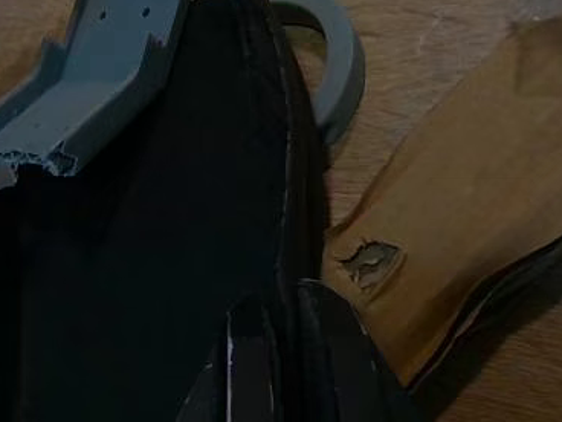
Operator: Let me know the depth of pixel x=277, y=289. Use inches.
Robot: 4.0 in
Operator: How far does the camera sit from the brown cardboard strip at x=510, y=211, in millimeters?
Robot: 110 mm
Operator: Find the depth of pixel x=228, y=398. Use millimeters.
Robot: 76 mm
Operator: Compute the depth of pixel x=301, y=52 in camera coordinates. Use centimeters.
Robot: 15.4 cm
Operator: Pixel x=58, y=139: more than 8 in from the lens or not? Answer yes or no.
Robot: No
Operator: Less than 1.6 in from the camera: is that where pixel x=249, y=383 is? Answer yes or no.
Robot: No
